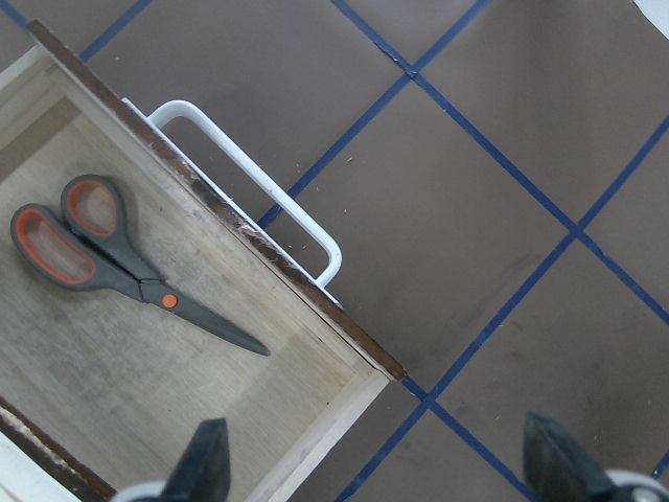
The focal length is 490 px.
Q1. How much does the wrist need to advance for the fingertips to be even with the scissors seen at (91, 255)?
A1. Something like 18.1 cm.

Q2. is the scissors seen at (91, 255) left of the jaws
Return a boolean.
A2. true

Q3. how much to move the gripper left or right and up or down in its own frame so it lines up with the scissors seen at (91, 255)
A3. To center the scissors seen at (91, 255) on the tool axis, the gripper moves 18.4 cm left and 3.7 cm up.

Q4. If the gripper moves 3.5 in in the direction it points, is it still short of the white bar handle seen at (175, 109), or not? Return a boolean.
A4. true

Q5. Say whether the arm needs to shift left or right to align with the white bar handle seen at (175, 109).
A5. Easy: left.

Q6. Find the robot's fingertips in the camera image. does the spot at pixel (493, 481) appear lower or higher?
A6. In the camera image, the spot at pixel (493, 481) appears lower than the robot's fingertips.

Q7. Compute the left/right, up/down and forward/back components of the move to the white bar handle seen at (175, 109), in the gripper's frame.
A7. Move the gripper 12.3 cm left, 13.6 cm up and 18.2 cm forward.

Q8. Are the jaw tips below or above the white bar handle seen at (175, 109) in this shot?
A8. In the shot, the jaw tips are below the white bar handle seen at (175, 109).

